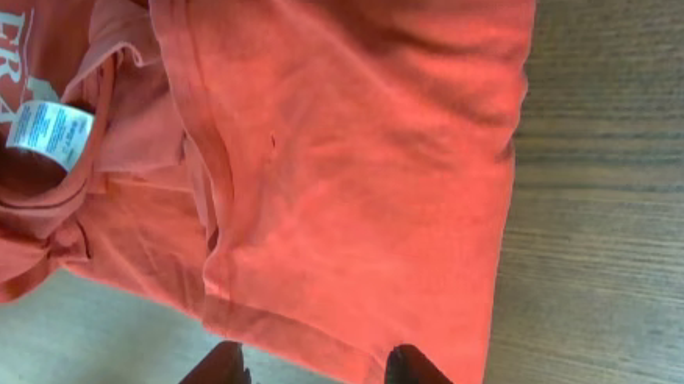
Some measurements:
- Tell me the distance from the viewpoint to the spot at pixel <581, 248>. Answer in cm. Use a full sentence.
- As far as I can tell, the spot at pixel <581, 248> is 19.8 cm from the camera.
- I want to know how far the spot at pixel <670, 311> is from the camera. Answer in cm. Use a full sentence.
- Looking through the camera, the spot at pixel <670, 311> is about 19.0 cm away.
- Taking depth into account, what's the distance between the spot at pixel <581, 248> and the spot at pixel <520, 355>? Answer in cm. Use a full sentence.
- As the crow flies, the spot at pixel <581, 248> to the spot at pixel <520, 355> is 5.7 cm.
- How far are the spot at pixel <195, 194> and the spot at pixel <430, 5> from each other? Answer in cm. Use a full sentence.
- The Euclidean distance from the spot at pixel <195, 194> to the spot at pixel <430, 5> measures 15.6 cm.
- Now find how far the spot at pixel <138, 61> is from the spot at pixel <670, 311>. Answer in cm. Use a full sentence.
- The distance separating the spot at pixel <670, 311> and the spot at pixel <138, 61> is roughly 24.0 cm.
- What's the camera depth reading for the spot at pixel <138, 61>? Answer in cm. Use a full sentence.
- Along the camera's viewing axis, the spot at pixel <138, 61> is 22.8 cm out.
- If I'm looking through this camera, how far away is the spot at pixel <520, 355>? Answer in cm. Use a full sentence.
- The spot at pixel <520, 355> sits 22.4 cm from the camera.
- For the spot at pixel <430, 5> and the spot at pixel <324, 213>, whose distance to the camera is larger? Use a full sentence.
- Of the spot at pixel <430, 5> and the spot at pixel <324, 213>, the camera is farther from the spot at pixel <324, 213>.
